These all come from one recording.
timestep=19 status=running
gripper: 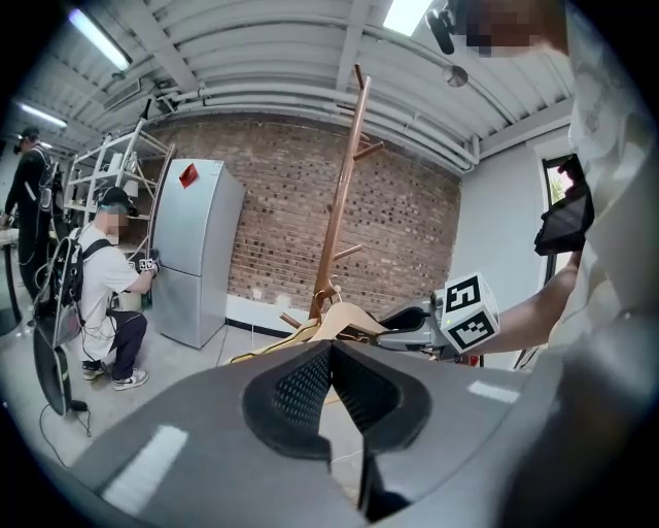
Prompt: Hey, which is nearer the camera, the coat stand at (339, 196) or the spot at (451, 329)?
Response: Closer: the spot at (451, 329)

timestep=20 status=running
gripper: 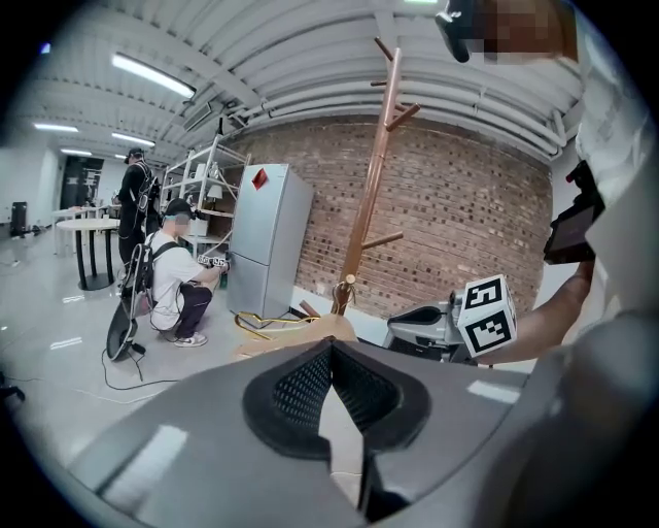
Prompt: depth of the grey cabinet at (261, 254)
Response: The grey cabinet at (261, 254) sits about 125.4 cm away.

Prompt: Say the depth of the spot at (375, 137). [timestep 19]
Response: 153.1 cm or so.

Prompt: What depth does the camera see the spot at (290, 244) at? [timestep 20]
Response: The depth is 150.6 cm.

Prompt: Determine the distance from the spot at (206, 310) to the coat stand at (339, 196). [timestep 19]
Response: Close to 140.1 cm.

